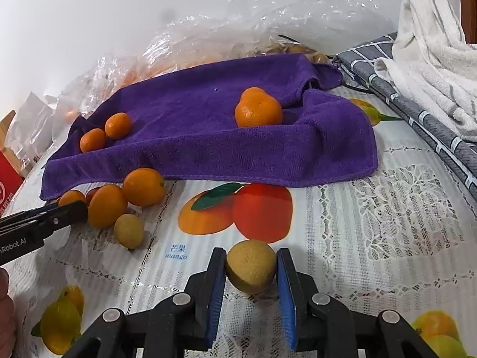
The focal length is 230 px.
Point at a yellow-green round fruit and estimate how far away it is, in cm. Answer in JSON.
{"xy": [251, 270], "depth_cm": 10.2}
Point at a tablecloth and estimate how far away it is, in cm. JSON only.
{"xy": [360, 241], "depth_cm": 12.8}
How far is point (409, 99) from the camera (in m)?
0.174
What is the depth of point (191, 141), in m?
0.170
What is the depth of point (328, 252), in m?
0.128
